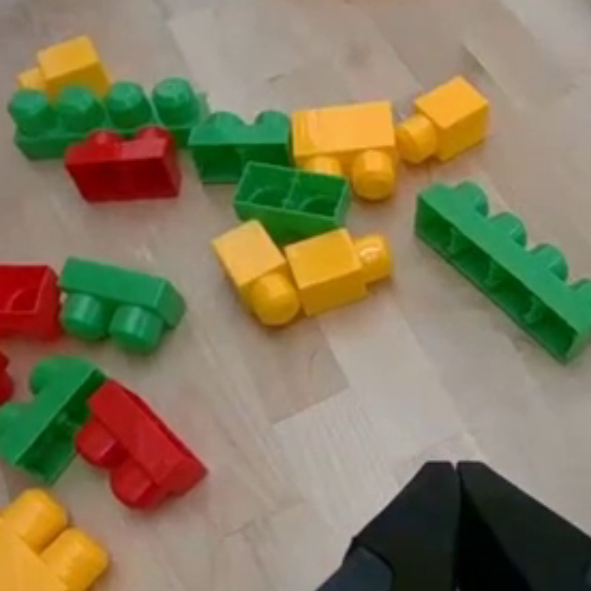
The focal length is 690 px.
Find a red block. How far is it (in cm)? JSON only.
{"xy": [129, 444], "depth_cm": 34.4}
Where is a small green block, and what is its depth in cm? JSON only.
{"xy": [31, 433], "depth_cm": 34.7}
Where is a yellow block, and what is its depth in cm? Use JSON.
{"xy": [16, 570], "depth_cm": 32.0}
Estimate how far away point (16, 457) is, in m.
0.34
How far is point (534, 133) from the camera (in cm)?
46.3
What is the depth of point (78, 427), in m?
0.36
